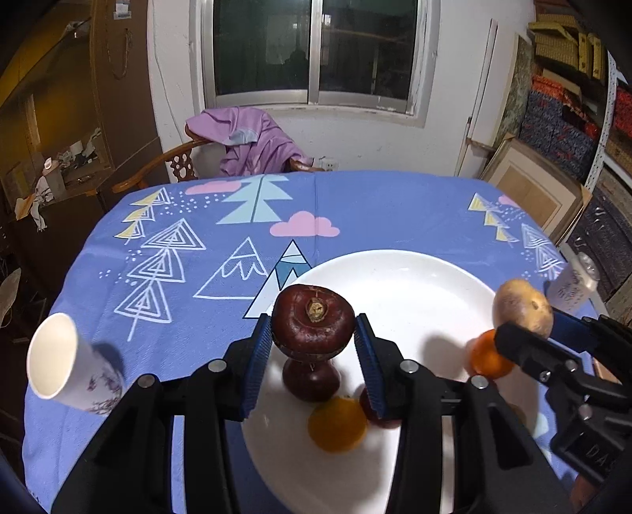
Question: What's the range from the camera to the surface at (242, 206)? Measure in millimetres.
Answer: About 335 millimetres.

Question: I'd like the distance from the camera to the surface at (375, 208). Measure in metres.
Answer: About 0.342 metres.

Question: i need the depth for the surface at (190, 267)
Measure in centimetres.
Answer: About 25.7 centimetres.

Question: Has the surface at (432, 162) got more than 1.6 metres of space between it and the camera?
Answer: No.

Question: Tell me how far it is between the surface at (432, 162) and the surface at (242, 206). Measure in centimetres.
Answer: About 125.6 centimetres.

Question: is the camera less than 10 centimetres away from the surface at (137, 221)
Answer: No.

